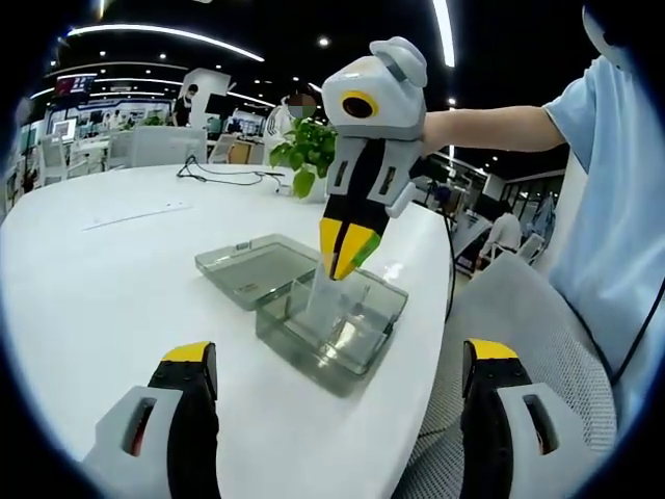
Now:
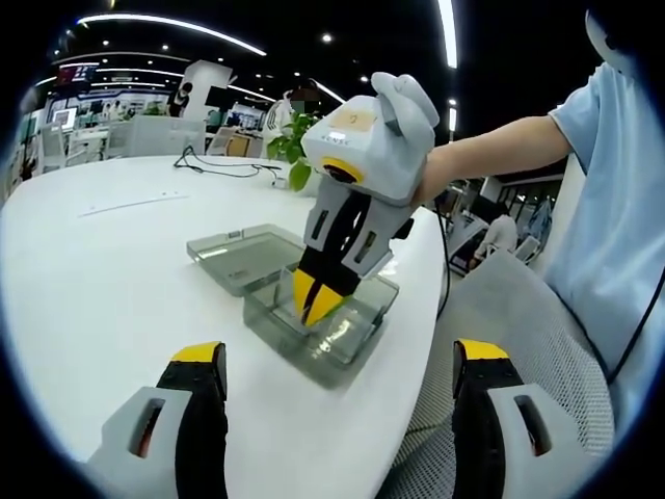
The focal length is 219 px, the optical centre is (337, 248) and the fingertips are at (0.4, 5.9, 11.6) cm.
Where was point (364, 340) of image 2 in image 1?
[375, 349]
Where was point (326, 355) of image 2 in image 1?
[334, 362]
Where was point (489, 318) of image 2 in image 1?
[497, 321]
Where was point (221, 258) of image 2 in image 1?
[230, 270]
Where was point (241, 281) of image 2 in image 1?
[252, 294]
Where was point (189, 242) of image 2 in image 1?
[197, 256]
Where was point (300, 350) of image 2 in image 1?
[312, 360]
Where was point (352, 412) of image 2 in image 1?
[365, 419]
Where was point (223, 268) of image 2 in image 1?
[233, 282]
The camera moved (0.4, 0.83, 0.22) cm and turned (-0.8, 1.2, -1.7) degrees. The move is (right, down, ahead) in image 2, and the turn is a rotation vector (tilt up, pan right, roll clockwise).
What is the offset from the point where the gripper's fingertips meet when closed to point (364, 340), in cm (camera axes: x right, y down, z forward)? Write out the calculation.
In image 1: (375, 349)
Lens distortion: small
With the camera's turn undone = (375, 349) rotated by (0.8, -1.2, 1.7) degrees = (367, 346)
Disparity in y = 346 − 340 = 6 px, too small to triangulate
Depth by eye ≈ 17.6 cm
Right of the camera ≈ 2.3 cm
Down from the camera ≈ 7.9 cm
Offset = (right, down, depth) − fingertips = (2.3, 7.9, 17.6) − (0.4, 5.9, 11.6) = (1.9, 2.0, 6.0) cm
Between the fingers? no
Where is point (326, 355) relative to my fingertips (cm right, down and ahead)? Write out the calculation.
In image 1: (334, 362)
Lens distortion: small
With the camera's turn undone = (334, 362) rotated by (0.8, -1.2, 1.7) degrees = (326, 358)
Disparity in y = 358 − 355 = 3 px, too small to triangulate
Depth by eye ≈ 14.8 cm
Right of the camera ≈ -0.8 cm
Down from the camera ≈ 7.9 cm
Offset = (right, down, depth) − fingertips = (-0.8, 7.9, 14.8) − (0.4, 5.9, 11.6) = (-1.2, 2.0, 3.2) cm
Between the fingers? no
